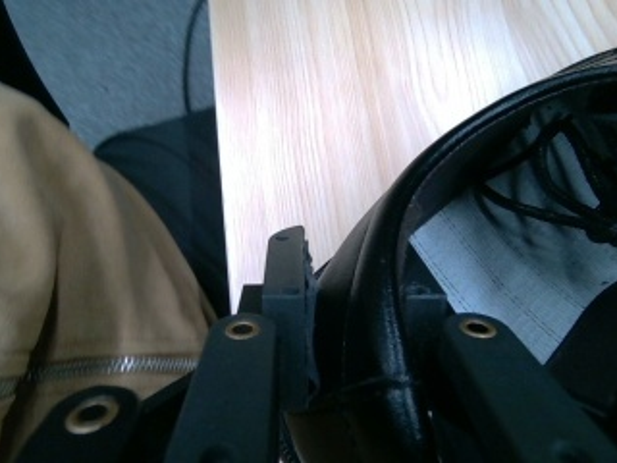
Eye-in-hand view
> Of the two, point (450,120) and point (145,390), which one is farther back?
point (450,120)
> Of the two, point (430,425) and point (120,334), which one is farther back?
point (120,334)
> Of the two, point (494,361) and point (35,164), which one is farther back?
point (35,164)
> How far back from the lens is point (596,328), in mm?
193 millimeters
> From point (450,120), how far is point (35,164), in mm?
212 millimeters
